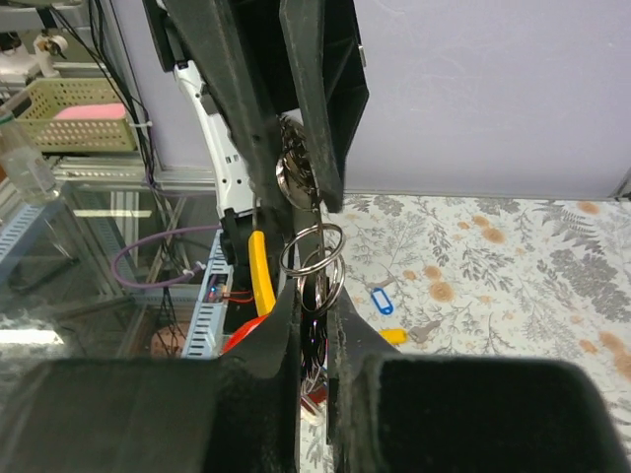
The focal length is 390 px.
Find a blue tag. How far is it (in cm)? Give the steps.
Location: (380, 298)
Edges: (374, 288), (389, 313)
Size in pixels = √((389 − 374)² + (313 − 288)²) = 29 px
Actual size ≈ 4.5 cm
Distance = focal length × actual size / size in pixels = 390 × 4.5 / 29 = 60.5 cm
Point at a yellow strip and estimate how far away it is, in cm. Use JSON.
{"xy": [259, 271], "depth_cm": 19.5}
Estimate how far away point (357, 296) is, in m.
0.589
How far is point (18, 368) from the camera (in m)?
0.489
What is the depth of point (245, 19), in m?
0.129
